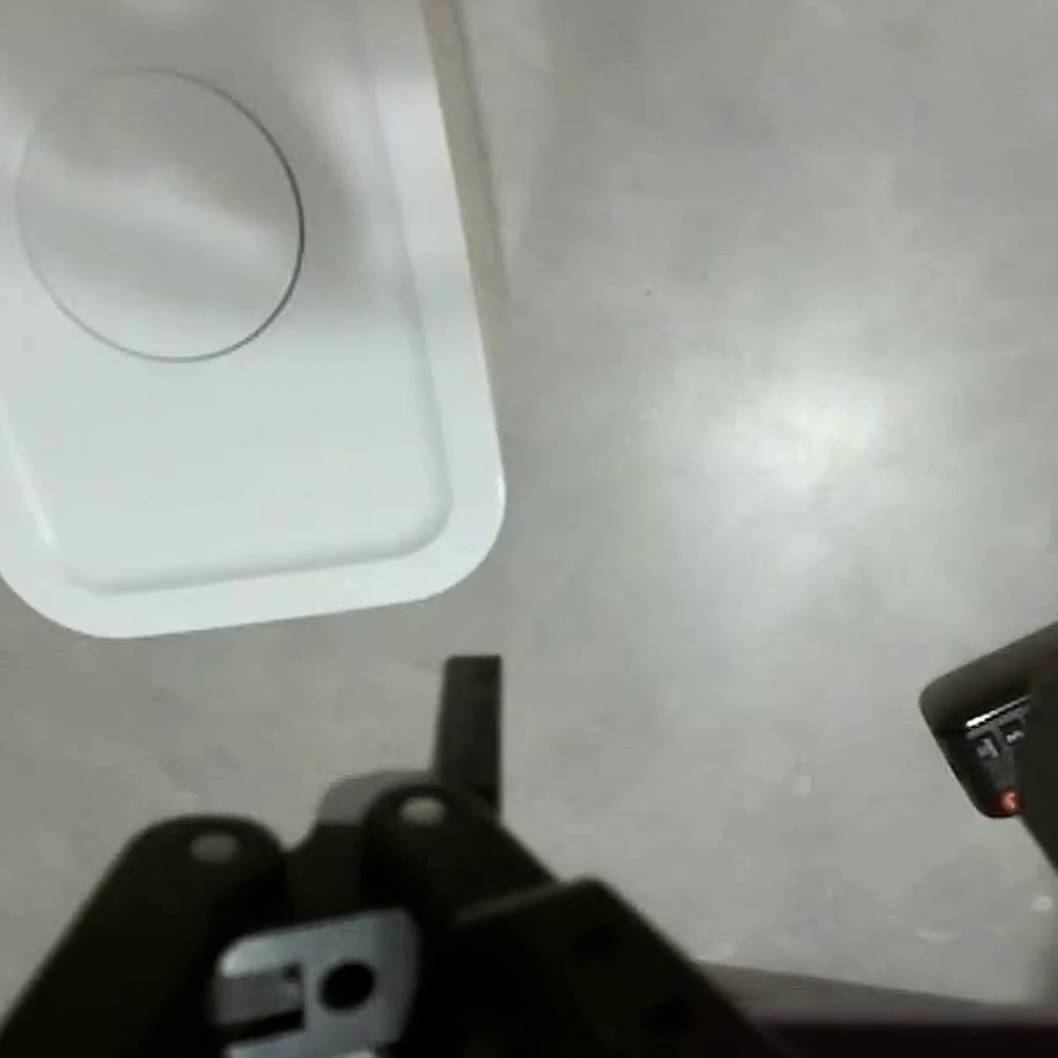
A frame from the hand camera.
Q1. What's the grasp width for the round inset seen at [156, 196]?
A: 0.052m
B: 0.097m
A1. A

